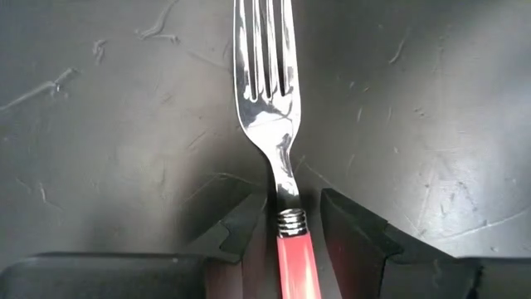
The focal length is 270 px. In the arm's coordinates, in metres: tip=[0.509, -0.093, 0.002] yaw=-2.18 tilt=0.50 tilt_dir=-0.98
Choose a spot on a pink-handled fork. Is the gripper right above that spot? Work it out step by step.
Pink-handled fork: at (278, 142)
Where the gripper would land: (292, 199)
Offset right in the picture ≈ -0.007 m
Offset up in the picture ≈ 0.022 m
Picture right, in the arm's axes = (cos(yaw), sin(yaw)) = (cos(-2.18), sin(-2.18)) = (-0.572, -0.820)
Picture up, in the arm's axes = (-sin(yaw), cos(yaw)) = (0.820, -0.572)
Move = offset right * picture right + offset up * picture up = -0.007 * (-0.572, -0.820) + 0.022 * (0.820, -0.572) = (0.022, -0.007) m
Goal = tip + move = (0.509, -0.093) + (0.022, -0.007) = (0.531, -0.100) m
Length of the move = sqrt(0.022^2 + (-0.007)^2) = 0.023 m
Lined up (within 0.02 m)? 0.023 >= 0.02, so no
